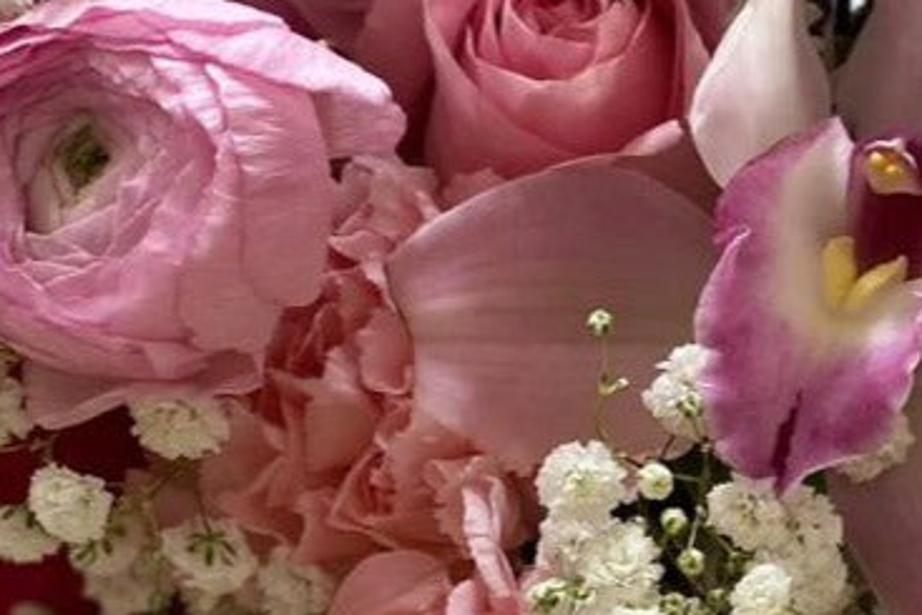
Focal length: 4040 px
Q: What distance separates the orchid bloom at (903, 269) from the camera?
A: approximately 50.4 cm
